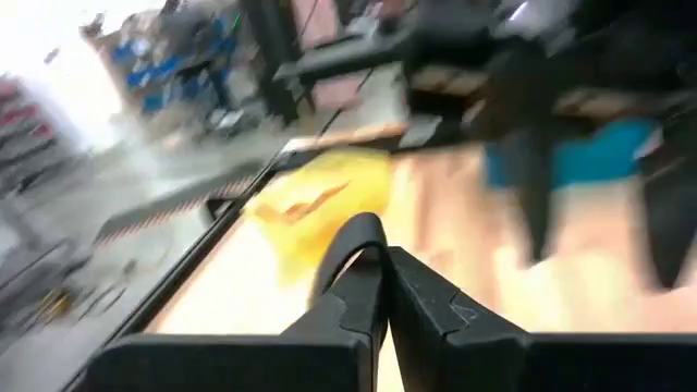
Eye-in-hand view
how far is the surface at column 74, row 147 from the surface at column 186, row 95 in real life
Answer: approx. 5.1 ft
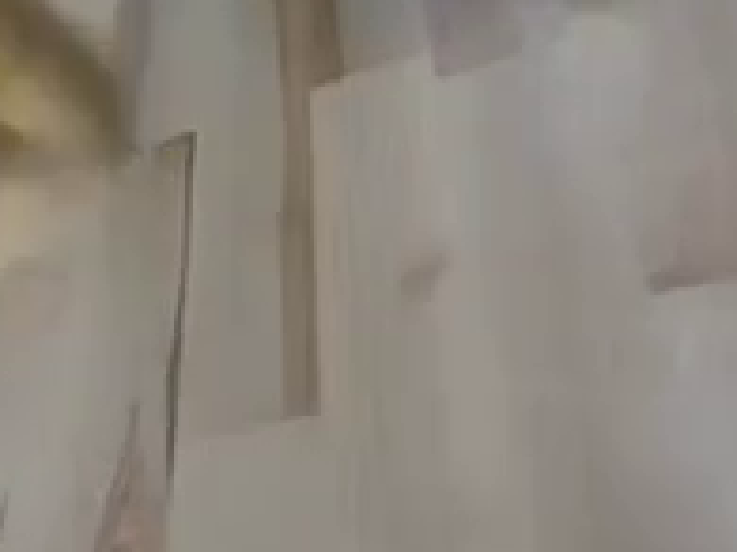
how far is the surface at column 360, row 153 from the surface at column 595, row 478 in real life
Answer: approx. 0.5 ft
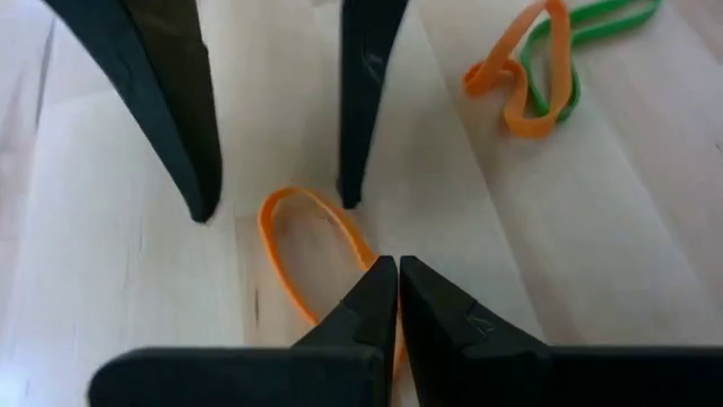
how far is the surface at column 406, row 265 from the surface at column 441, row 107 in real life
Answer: approx. 0.2 ft
